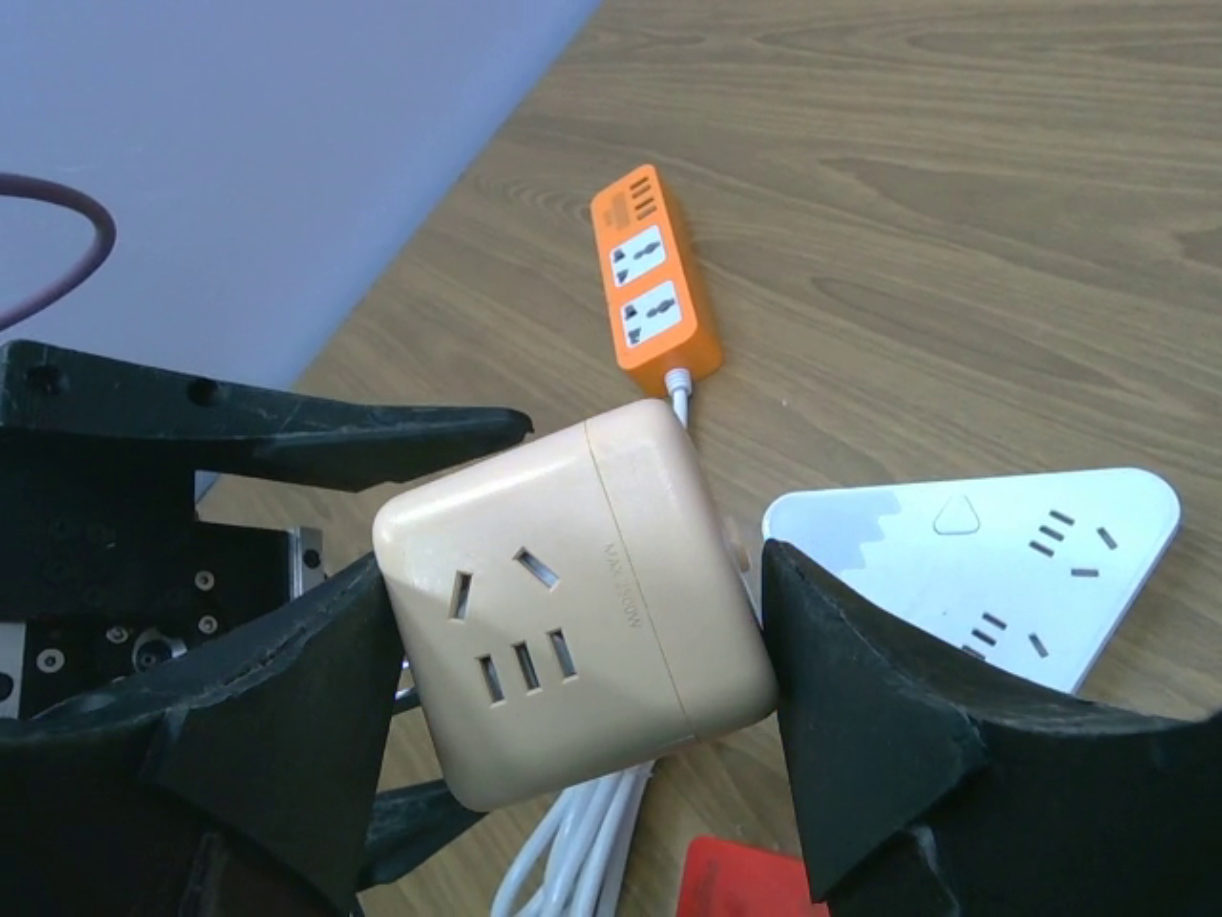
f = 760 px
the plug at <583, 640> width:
5.5 centimeters
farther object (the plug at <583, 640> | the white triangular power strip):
the white triangular power strip
